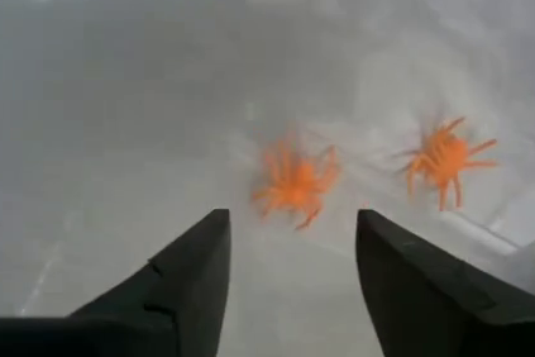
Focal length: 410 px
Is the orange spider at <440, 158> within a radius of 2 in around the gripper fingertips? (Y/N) N
